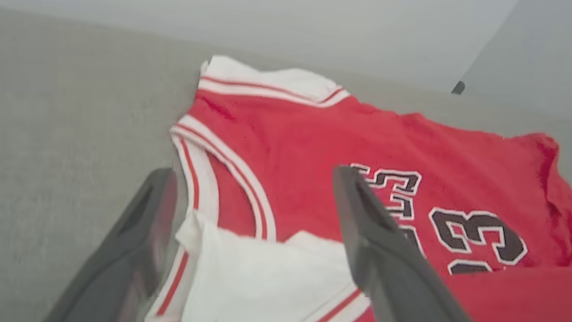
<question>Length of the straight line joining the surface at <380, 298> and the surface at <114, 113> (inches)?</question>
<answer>approximately 12in</answer>
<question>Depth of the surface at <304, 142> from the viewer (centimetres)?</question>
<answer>approximately 34cm</answer>
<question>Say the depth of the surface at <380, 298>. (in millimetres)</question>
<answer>approximately 77mm</answer>
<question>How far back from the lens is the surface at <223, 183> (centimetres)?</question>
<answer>approximately 29cm</answer>
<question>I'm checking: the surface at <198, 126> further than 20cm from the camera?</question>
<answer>yes</answer>
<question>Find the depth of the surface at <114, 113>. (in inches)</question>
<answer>approximately 12in</answer>
